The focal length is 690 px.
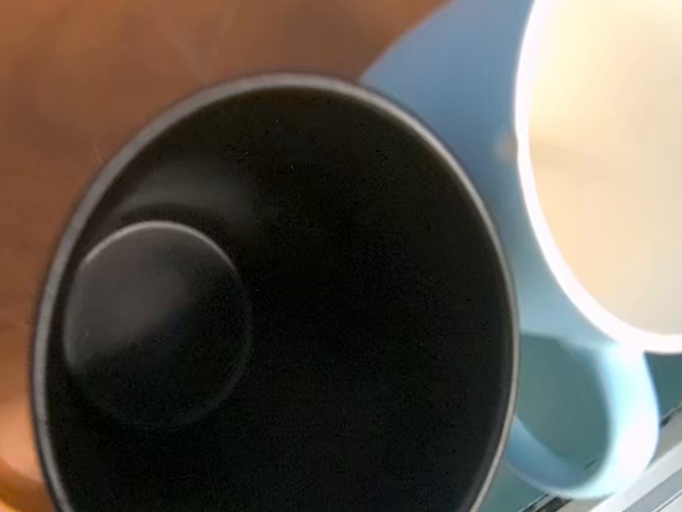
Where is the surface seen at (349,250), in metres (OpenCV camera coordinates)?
(0.000, 0.000, 0.158)

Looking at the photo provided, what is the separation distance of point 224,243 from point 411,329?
0.218 feet

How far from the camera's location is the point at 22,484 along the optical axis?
0.176 m

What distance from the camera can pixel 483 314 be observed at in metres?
0.133

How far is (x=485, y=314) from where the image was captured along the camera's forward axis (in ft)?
0.434

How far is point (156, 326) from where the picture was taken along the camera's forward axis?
187 millimetres

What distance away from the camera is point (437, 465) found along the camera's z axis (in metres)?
0.133

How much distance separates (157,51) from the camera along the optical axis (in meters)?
0.199

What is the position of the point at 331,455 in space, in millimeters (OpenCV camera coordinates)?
(-3, 42, 152)

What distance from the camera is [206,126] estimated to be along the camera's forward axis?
0.117m

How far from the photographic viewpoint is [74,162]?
18.6 cm

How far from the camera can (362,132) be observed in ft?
0.412

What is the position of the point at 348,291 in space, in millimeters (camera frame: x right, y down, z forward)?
(0, 9, 163)
